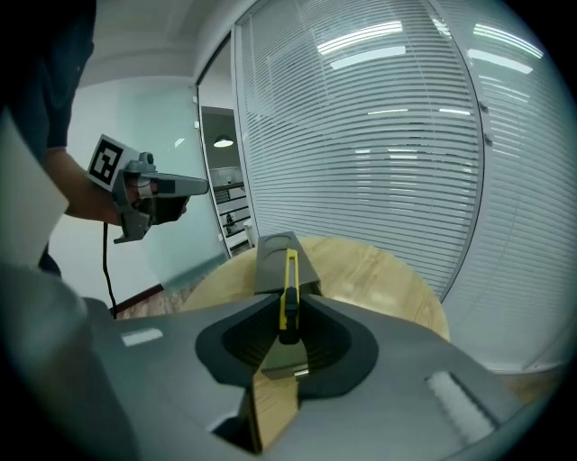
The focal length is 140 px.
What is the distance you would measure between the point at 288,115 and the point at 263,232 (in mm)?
739

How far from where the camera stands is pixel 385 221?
1.413 feet

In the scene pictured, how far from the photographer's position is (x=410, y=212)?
0.362 m

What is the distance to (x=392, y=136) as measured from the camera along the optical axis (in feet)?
1.043

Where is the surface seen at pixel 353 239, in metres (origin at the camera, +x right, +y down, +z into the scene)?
(0.273, 0.047, 0.540)

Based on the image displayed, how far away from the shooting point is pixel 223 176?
216.7 cm

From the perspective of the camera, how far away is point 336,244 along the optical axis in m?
0.478

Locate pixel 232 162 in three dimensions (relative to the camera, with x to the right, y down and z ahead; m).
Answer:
(-1.055, -1.218, 2.282)

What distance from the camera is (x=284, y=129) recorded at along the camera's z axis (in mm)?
567

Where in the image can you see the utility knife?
[289,283]

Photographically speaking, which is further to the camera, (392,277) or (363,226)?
(363,226)

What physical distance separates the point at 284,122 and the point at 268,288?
2.258 ft

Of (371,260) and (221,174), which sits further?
(221,174)

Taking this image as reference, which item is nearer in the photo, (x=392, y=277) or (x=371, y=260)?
(x=392, y=277)

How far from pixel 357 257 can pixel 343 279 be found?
112 mm

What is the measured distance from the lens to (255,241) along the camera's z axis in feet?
6.979

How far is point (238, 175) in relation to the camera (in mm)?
2374

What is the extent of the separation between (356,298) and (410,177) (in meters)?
0.397
